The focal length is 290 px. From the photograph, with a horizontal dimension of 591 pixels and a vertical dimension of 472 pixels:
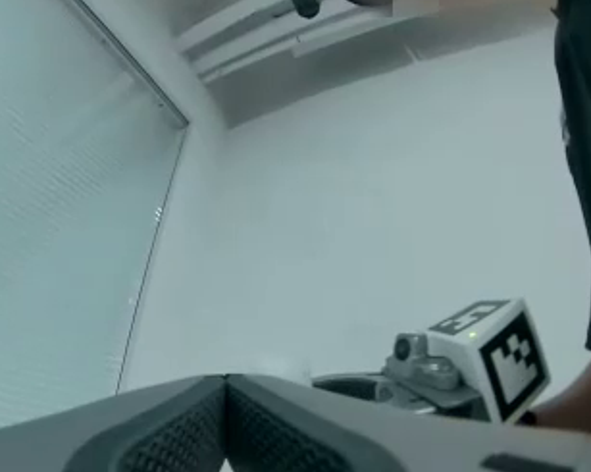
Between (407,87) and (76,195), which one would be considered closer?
(76,195)

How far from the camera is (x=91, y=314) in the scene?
675 mm

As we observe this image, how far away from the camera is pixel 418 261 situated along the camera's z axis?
947mm

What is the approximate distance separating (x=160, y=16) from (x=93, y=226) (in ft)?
4.112

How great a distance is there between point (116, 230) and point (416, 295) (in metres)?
0.974

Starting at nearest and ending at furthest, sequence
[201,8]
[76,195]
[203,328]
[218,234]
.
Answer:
[76,195] → [203,328] → [218,234] → [201,8]

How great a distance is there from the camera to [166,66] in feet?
3.933

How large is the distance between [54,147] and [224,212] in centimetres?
79.1

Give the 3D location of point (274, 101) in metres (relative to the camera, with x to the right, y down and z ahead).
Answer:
(-0.102, -0.806, 1.651)

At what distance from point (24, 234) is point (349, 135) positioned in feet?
4.242

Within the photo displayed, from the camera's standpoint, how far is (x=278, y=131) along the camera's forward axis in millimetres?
1488

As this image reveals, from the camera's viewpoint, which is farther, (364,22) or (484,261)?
(364,22)

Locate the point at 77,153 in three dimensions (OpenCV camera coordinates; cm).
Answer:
(-66.1, -26.4, 71.2)

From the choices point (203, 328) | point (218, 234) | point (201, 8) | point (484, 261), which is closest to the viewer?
point (484, 261)

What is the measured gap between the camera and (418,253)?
3.146 ft

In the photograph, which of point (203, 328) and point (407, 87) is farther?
point (407, 87)

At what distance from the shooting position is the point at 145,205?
3.174 ft

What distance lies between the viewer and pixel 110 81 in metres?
0.877

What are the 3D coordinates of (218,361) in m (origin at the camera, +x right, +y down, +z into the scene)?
(-0.257, 0.449, 0.959)

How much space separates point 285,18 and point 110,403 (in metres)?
1.656

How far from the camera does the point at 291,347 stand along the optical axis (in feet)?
3.033

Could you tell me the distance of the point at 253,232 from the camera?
1208mm

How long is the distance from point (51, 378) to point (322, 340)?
78.7 cm
